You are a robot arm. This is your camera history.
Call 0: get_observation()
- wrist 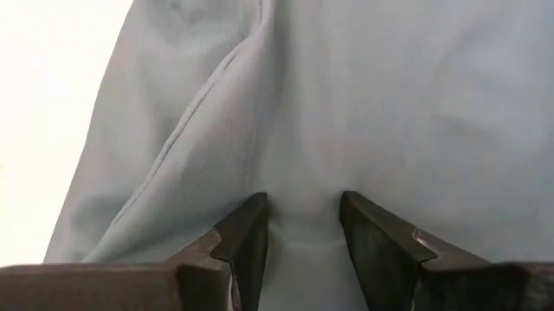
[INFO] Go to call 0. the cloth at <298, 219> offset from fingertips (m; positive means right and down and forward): -0.003, +0.003, -0.004
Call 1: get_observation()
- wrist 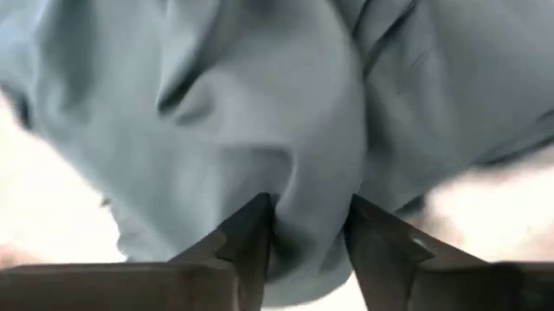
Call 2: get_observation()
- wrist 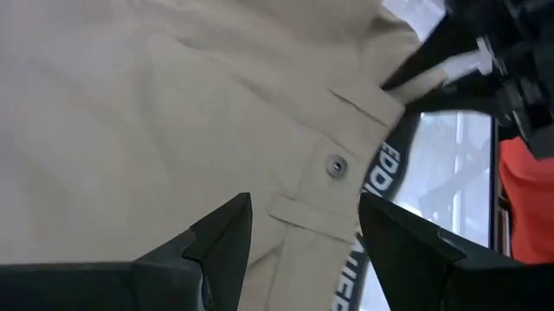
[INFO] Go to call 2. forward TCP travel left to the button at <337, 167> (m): 0.115
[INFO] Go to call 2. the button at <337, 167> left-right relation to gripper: right
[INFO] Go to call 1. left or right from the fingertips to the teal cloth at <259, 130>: left
